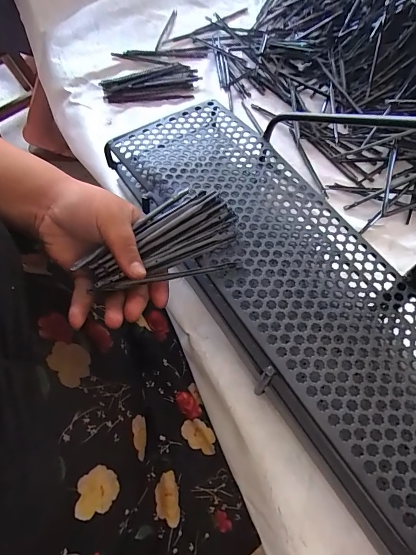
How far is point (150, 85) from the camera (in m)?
0.55
